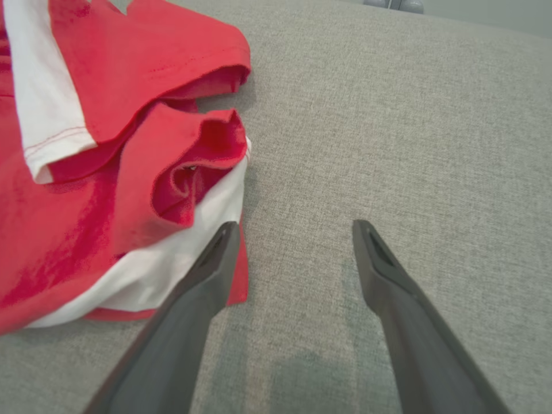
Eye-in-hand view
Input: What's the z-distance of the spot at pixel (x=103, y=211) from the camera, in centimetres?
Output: About 14.4 cm.
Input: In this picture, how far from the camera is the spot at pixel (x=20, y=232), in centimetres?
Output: Roughly 13.0 cm.
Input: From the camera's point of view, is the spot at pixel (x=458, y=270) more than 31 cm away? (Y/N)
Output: N
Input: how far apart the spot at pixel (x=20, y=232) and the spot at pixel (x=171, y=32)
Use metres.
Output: It comes to 0.133 m.
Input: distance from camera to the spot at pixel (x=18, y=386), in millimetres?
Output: Roughly 128 mm.
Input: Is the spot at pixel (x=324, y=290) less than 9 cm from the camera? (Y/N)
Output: N
